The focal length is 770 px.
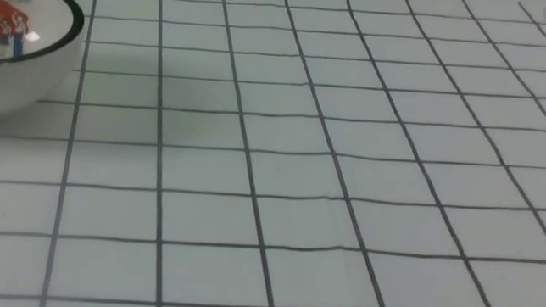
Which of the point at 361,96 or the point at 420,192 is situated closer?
the point at 420,192

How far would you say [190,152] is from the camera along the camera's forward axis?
1.375 feet

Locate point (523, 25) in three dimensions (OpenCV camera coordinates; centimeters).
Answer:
(19.3, -9.9, 62.9)

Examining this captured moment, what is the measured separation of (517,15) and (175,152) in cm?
35.2

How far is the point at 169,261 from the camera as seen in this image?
344 mm

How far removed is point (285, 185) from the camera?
0.406 m

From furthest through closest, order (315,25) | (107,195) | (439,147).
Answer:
(315,25) → (439,147) → (107,195)

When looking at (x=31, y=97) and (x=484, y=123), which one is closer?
(x=31, y=97)

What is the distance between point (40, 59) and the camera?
37.5 cm

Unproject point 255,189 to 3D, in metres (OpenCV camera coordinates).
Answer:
(-0.009, 0.019, 0.399)

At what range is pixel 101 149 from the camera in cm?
40.8

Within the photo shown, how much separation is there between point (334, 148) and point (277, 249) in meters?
0.100

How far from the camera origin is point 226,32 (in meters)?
0.550

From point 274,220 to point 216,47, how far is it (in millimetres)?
184

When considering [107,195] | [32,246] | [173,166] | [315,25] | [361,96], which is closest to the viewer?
[32,246]

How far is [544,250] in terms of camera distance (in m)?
0.392

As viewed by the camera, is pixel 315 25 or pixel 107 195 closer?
pixel 107 195

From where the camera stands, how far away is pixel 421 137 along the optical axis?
466mm

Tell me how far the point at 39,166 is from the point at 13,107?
0.115 ft

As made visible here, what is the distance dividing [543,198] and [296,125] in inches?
5.51

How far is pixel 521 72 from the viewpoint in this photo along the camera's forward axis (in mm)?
559

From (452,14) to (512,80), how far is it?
0.108m

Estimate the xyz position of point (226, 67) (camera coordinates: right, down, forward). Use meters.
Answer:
(-0.030, -0.056, 0.507)
